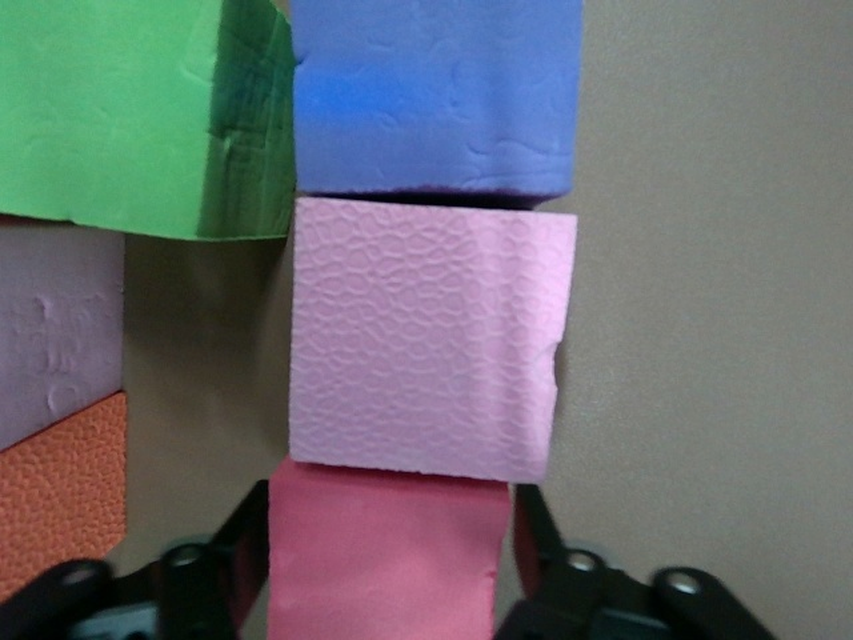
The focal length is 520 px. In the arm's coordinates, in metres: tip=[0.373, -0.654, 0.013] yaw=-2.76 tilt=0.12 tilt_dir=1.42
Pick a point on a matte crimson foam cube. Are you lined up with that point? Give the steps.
Matte crimson foam cube: pixel (387, 567)
Spot straight below the gripper: (398, 521)
Gap right in the image ~ 0.002 m
Gap up in the image ~ 0.011 m (as if seen from straight overhead; perspective puts the point's pixel below the landing spot)
Image right, in the arm's axes = (cos(yaw), sin(yaw)) = (cos(-2.76), sin(-2.76)) = (-0.928, -0.372)
Image up, in the arm's axes = (-sin(yaw), cos(yaw)) = (0.372, -0.928)
Move = gap right * image right + gap up * image up = 0.002 * (-0.928, -0.372) + 0.011 * (0.372, -0.928) = (0.002, -0.011) m
Goal = tip + move = (0.373, -0.654) + (0.002, -0.011) = (0.375, -0.665) m
Distance to move = sqrt(0.002**2 + (-0.011)**2) = 0.011 m
Lined up (within 0.02 m)? 0.011 < 0.02, so yes
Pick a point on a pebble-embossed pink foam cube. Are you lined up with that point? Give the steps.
Pebble-embossed pink foam cube: pixel (424, 335)
Spot straight below the gripper: (398, 521)
Gap right in the image ~ 0.013 m
Gap up in the image ~ 0.069 m
Image right, in the arm's axes = (cos(yaw), sin(yaw)) = (cos(-2.76), sin(-2.76)) = (-0.928, -0.372)
Image up, in the arm's axes = (-sin(yaw), cos(yaw)) = (0.372, -0.928)
Move = gap right * image right + gap up * image up = 0.013 * (-0.928, -0.372) + 0.069 * (0.372, -0.928) = (0.014, -0.069) m
Goal = tip + move = (0.373, -0.654) + (0.014, -0.069) = (0.387, -0.723) m
Distance to move = sqrt(0.014**2 + (-0.069)**2) = 0.070 m
Lined up (within 0.02 m)? 0.070 >= 0.02, so no
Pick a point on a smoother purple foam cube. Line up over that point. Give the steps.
Smoother purple foam cube: pixel (433, 95)
Spot straight below the gripper: (398, 521)
Gap right in the image ~ 0.016 m
Gap up in the image ~ 0.118 m
Image right, in the arm's axes = (cos(yaw), sin(yaw)) = (cos(-2.76), sin(-2.76)) = (-0.928, -0.372)
Image up, in the arm's axes = (-sin(yaw), cos(yaw)) = (0.372, -0.928)
Move = gap right * image right + gap up * image up = 0.016 * (-0.928, -0.372) + 0.118 * (0.372, -0.928) = (0.029, -0.115) m
Goal = tip + move = (0.373, -0.654) + (0.029, -0.115) = (0.402, -0.769) m
Distance to move = sqrt(0.029**2 + (-0.115)**2) = 0.119 m
Lined up to begin with (within 0.02 m)? 0.119 >= 0.02, so no
